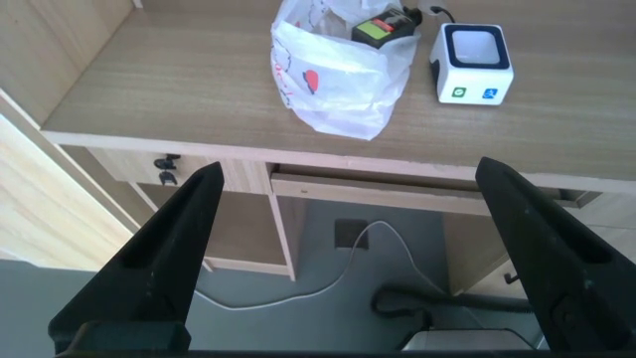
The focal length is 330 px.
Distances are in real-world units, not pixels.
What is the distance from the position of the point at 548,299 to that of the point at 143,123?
19.59 inches

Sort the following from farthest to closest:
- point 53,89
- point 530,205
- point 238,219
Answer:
1. point 238,219
2. point 53,89
3. point 530,205

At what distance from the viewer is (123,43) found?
1.866 ft

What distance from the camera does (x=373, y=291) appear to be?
3.326ft

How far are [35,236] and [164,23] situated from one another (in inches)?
24.33

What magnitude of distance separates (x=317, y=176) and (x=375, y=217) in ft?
2.15

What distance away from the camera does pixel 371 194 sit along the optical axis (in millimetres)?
532

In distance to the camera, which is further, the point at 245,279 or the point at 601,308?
the point at 245,279

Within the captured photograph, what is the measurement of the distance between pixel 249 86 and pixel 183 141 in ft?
0.45

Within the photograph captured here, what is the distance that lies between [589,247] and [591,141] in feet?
1.59

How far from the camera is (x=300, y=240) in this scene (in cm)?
107.7

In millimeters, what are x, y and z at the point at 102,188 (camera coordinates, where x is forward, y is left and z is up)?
(594, 385, -3)

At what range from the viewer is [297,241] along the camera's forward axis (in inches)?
39.30

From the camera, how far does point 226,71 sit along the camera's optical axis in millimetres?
527

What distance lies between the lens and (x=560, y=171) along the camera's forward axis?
0.42 metres

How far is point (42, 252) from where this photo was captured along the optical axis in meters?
0.91

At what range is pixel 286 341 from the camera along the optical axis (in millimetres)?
944

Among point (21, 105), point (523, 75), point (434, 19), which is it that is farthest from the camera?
point (434, 19)

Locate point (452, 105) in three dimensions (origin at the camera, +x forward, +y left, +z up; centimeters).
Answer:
(48.5, -20.2, 12.0)

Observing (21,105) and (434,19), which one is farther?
(434,19)

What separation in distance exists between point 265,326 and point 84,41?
0.81 metres

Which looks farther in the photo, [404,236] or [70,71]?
[404,236]

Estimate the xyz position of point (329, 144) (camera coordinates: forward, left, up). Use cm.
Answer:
(44.2, -1.8, 5.6)
